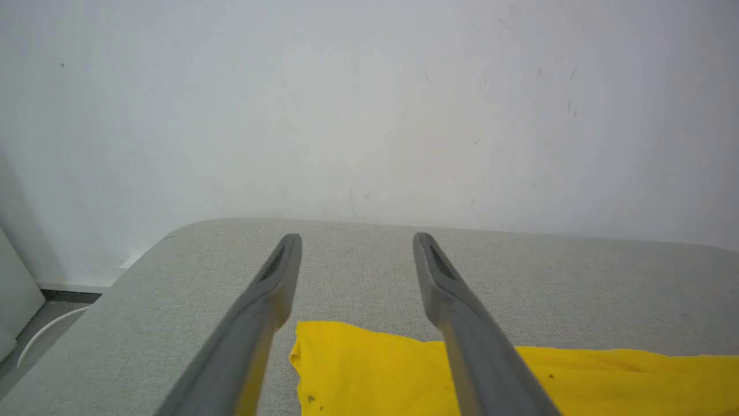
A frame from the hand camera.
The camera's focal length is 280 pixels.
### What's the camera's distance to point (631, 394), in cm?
19.9

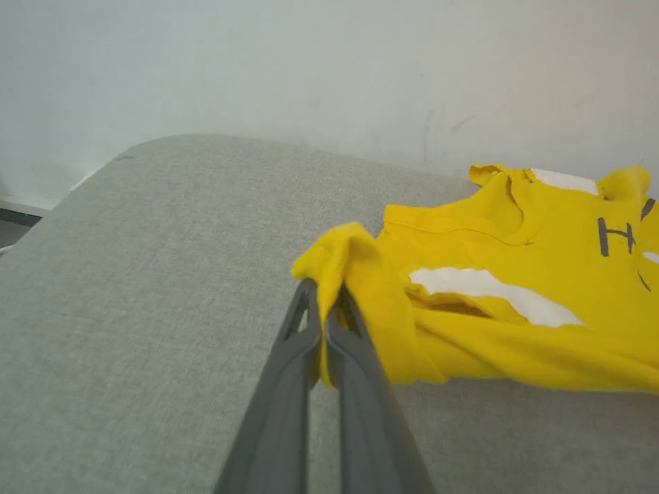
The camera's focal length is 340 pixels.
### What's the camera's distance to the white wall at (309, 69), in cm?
41.2

